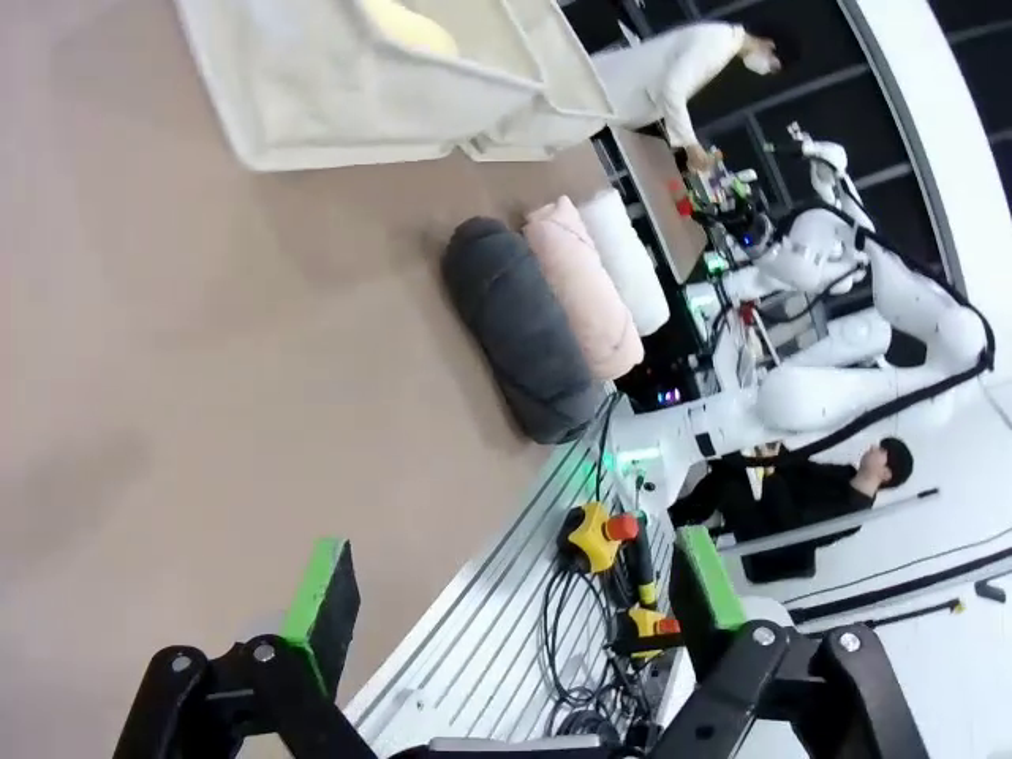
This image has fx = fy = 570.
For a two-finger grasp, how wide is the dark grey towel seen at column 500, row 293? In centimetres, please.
7.4 cm.

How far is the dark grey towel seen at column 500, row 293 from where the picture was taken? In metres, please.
0.467 m.

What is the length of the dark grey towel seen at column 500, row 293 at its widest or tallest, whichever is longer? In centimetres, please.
20.7 cm.

